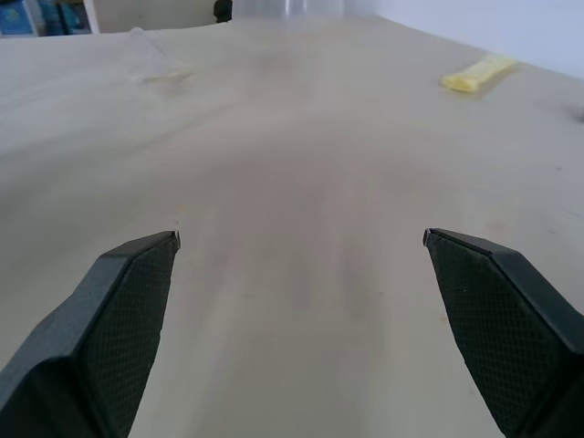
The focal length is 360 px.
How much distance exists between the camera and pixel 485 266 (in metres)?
0.074

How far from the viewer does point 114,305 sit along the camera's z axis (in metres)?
0.064

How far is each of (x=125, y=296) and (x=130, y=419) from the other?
0.95 inches

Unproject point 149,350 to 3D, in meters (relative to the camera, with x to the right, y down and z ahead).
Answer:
(-0.030, 0.029, 0.078)

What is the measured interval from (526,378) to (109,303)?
0.246 ft

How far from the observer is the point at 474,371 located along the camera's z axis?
7.8 cm

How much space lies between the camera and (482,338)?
75mm

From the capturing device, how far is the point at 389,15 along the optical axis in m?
0.908

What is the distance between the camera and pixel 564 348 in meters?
0.056

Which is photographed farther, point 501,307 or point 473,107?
point 473,107

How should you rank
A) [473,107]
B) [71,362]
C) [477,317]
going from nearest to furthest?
[71,362]
[477,317]
[473,107]

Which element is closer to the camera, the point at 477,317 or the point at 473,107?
the point at 477,317

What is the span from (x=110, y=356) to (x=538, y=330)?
74 millimetres

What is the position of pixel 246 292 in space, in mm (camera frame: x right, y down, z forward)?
(-23, 42, 208)

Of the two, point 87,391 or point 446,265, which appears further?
point 446,265

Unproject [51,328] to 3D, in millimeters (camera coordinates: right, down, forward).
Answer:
(-38, 18, 58)

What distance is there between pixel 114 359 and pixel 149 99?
0.419m

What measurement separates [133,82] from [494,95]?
50.0 cm

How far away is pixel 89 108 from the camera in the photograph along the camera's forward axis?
401 millimetres

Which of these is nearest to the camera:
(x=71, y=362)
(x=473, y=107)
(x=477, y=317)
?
(x=71, y=362)

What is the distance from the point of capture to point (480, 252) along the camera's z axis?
78mm

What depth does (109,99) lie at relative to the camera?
42.1cm
